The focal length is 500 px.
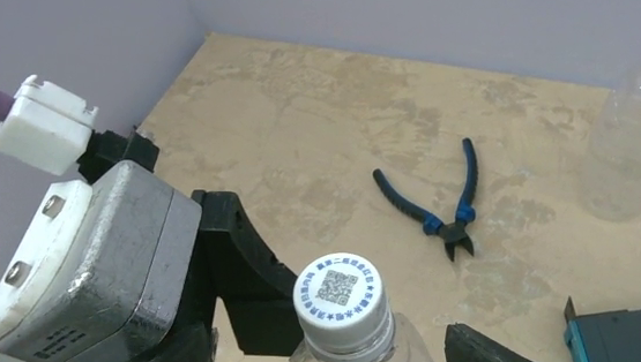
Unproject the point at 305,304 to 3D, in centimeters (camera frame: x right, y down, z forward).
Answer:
(-0.5, 4.0, 15.7)

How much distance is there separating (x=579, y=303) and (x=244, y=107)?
50.3 centimetres

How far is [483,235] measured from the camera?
51.7cm

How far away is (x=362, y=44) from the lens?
2.380 ft

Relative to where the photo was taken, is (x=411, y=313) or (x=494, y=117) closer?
(x=411, y=313)

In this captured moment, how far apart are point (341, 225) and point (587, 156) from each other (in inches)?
10.34

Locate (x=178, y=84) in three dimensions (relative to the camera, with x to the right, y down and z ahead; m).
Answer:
(-0.226, -0.152, 0.816)

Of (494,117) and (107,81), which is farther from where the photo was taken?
(107,81)

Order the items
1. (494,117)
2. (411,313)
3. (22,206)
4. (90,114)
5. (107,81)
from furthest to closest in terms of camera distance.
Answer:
(107,81)
(22,206)
(494,117)
(411,313)
(90,114)

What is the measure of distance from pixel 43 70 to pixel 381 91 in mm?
446

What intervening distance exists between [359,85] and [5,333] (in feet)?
2.044

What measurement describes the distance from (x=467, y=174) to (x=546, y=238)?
0.107m

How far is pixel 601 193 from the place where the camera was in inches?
18.31

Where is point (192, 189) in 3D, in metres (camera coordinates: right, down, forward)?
(-0.171, 0.013, 0.677)

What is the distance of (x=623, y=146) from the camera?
15.91 inches

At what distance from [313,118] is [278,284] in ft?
1.609

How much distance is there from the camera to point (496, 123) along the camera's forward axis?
1.947 feet

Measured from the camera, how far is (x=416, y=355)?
0.181m

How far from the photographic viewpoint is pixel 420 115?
63.5 centimetres

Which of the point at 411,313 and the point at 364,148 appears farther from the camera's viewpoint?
the point at 364,148

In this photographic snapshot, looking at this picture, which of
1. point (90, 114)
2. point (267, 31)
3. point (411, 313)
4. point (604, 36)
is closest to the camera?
point (90, 114)

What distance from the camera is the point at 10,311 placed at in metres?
0.103

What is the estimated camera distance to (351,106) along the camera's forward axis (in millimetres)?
678
